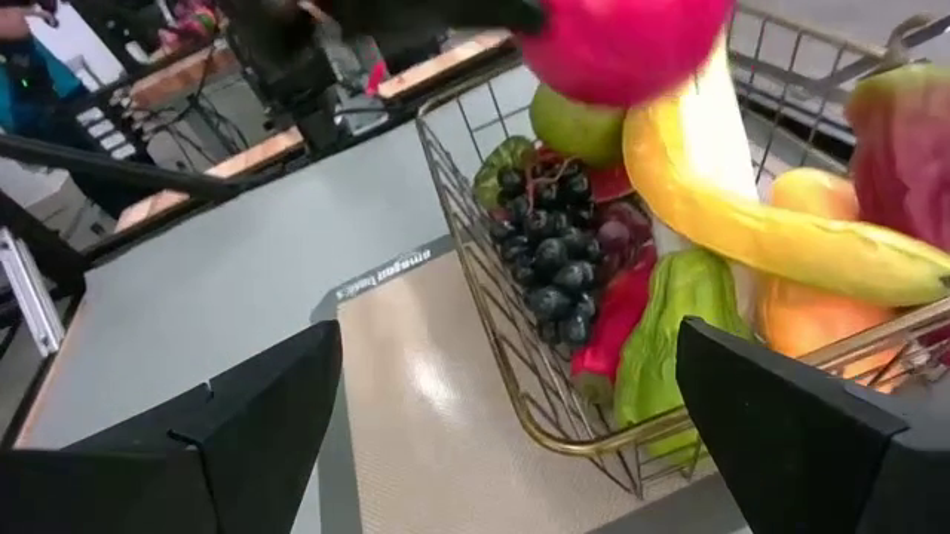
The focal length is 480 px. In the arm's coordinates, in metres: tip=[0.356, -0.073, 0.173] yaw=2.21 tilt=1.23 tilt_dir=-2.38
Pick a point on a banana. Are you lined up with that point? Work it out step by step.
Banana: pixel (852, 258)
Where the gripper would land if it went straight down: (568, 455)
Offset right in the picture ≈ 0.116 m
Offset up in the picture ≈ 0.069 m
Picture right, in the arm's axes = (cos(yaw), sin(yaw)) = (cos(2.21), sin(2.21)) = (-0.597, 0.803)
Picture up, in the arm's axes = (-sin(yaw), cos(yaw)) = (-0.803, -0.597)
Move = offset right × picture right + offset up × picture up = 0.116 × (-0.597, 0.803) + 0.069 × (-0.803, -0.597) = (-0.125, 0.052) m
Target = tip + move = (0.356, -0.073) + (-0.125, 0.052) = (0.231, -0.021) m
Distance to move = √((-0.125)² + 0.052²) = 0.135 m
Lined up (within 0.02 m)? 0.135 ≥ 0.02, so no
